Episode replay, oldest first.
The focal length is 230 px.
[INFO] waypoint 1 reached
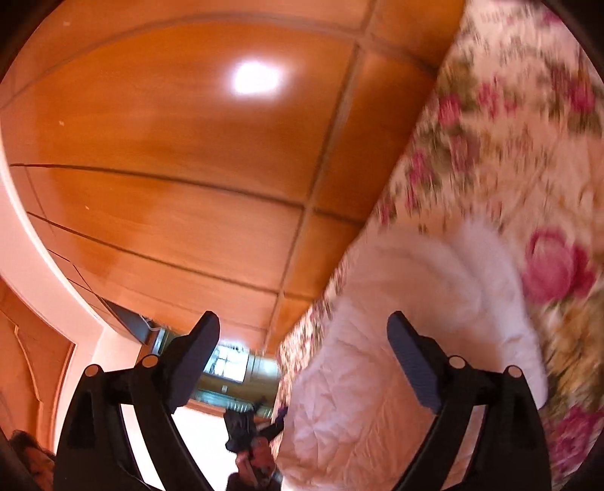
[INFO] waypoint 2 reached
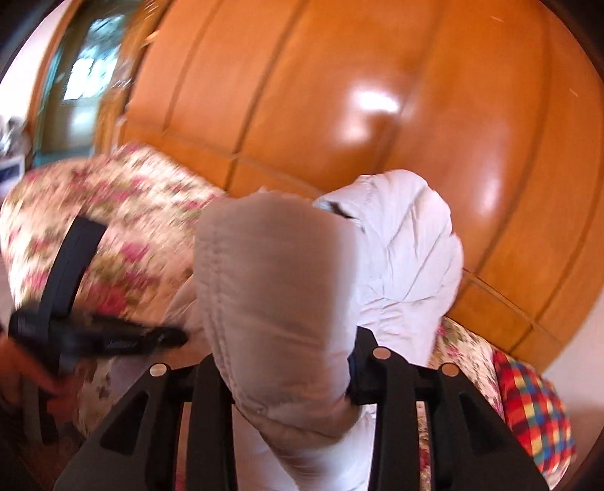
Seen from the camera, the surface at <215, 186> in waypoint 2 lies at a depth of 67.5 centimeters.
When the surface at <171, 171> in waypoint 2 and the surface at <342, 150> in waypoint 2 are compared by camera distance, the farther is the surface at <171, 171> in waypoint 2.
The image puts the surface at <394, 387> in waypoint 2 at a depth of 6.5 centimeters.
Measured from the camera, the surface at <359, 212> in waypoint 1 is 52.2 centimeters away.
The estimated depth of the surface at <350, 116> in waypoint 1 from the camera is 36.1 centimeters.
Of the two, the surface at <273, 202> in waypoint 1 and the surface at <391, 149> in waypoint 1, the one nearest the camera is the surface at <391, 149> in waypoint 1.
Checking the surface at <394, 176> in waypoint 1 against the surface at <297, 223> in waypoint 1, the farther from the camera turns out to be the surface at <297, 223> in waypoint 1.
